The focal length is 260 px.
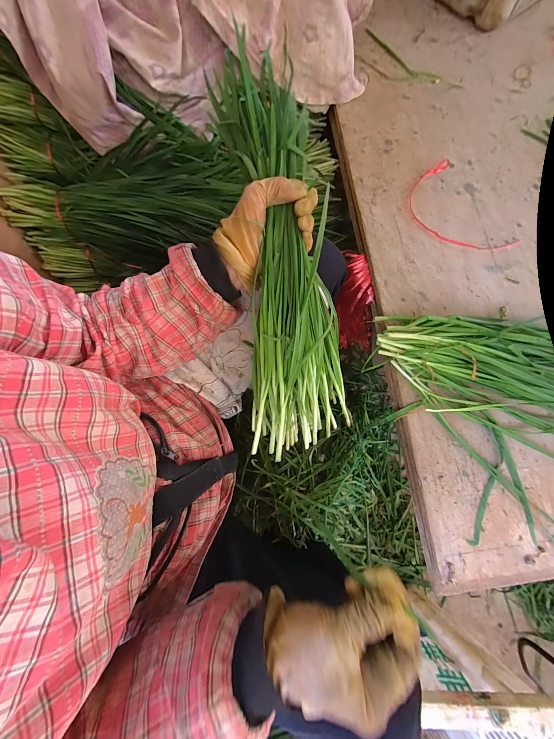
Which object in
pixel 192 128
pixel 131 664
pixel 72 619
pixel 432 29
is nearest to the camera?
pixel 72 619

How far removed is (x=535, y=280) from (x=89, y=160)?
830 mm

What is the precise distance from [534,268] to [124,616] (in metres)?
0.693

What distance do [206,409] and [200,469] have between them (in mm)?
88

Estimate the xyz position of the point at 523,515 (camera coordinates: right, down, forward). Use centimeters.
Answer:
(31.0, 18.4, 32.9)

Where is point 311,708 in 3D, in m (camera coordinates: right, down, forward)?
(0.023, 0.227, 0.175)

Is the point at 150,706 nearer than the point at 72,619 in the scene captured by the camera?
No

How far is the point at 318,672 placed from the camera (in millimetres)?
174

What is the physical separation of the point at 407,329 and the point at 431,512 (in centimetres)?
23.4

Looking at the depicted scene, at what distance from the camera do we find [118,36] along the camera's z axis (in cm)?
37.8

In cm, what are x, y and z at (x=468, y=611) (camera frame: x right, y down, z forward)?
(46.5, 58.6, 63.2)

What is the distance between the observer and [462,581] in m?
0.311

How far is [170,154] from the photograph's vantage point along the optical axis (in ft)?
1.575

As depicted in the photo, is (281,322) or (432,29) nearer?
(281,322)

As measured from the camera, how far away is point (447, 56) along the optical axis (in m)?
0.532

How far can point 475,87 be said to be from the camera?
518 millimetres

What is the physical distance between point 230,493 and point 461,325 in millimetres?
394

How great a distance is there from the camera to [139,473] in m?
0.256

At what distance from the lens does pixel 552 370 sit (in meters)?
0.342

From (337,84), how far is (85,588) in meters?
0.747

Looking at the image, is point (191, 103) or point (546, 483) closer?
point (546, 483)

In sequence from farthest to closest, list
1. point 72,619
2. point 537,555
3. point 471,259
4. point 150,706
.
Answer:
1. point 471,259
2. point 537,555
3. point 150,706
4. point 72,619

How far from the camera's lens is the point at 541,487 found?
33.9 centimetres
